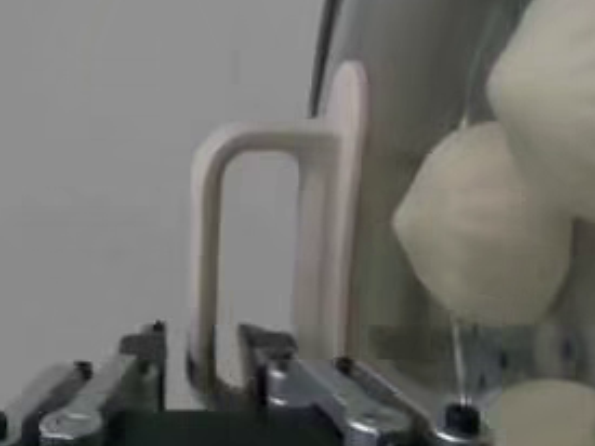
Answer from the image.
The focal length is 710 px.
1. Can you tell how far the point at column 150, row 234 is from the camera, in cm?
About 51.8 centimetres
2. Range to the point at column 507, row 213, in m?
About 0.260 metres
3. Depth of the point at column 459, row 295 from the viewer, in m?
About 0.271 metres
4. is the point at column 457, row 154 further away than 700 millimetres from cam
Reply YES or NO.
NO
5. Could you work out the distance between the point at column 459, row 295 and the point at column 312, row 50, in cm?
About 28.5 centimetres
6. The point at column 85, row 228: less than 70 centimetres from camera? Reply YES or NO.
YES
